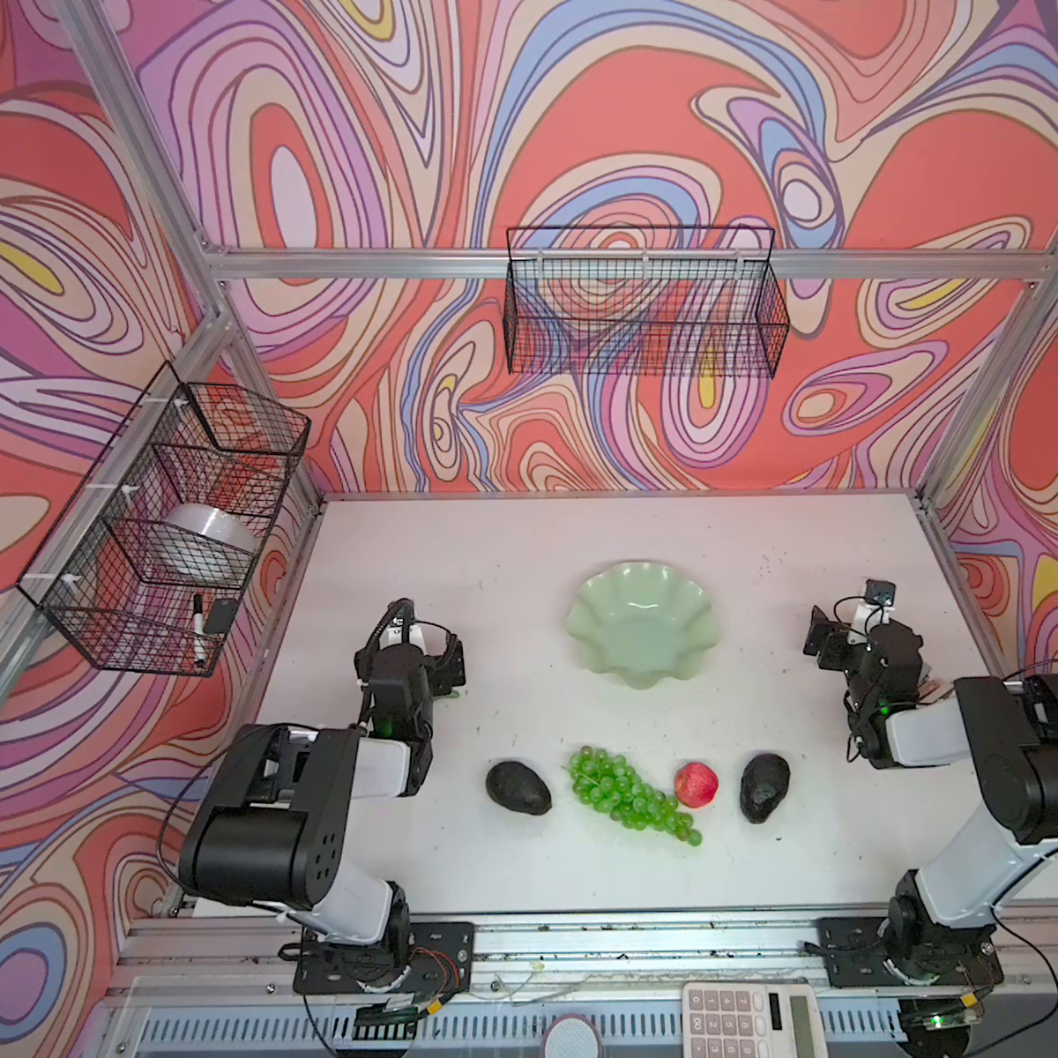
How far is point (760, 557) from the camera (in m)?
1.148
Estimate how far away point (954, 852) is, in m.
0.614
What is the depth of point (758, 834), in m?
0.842
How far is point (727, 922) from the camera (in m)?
0.783
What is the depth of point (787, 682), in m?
1.010
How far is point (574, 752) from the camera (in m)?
0.880
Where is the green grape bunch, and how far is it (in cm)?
(604, 779), 82.8 cm
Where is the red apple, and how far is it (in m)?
(696, 783), 0.834 m
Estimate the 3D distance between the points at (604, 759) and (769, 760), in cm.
22.0
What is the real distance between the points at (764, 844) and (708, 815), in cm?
7.8
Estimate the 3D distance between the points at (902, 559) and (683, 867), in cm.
66.7
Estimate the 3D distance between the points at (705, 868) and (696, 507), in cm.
66.6
